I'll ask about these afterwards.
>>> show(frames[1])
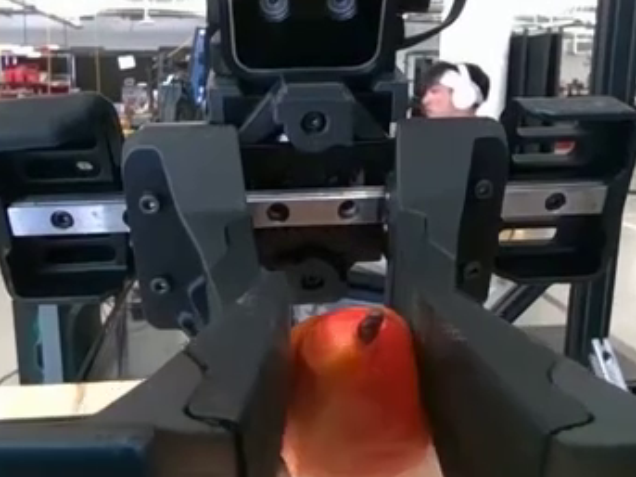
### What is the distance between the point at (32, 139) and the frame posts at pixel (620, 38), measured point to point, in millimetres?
604 mm

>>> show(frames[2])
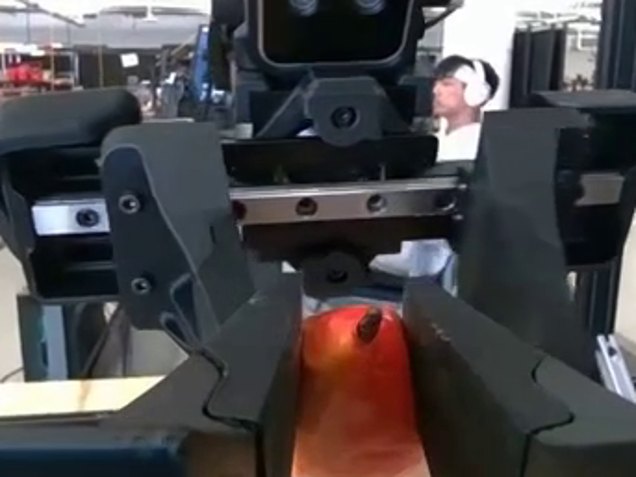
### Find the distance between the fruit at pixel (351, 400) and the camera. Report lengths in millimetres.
95 mm

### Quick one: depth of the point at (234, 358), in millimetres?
74 mm

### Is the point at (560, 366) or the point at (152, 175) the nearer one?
The point at (560, 366)

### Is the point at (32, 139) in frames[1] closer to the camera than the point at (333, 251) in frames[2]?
Yes

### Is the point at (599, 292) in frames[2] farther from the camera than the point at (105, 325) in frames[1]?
No

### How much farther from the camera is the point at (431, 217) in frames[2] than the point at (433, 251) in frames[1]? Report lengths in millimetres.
55 mm

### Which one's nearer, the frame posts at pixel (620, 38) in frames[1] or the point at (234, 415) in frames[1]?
The point at (234, 415) in frames[1]

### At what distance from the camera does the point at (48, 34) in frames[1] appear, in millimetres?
5069 mm

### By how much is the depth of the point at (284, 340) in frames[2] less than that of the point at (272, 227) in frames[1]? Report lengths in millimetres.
94 mm

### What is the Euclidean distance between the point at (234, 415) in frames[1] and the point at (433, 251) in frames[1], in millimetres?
77 mm

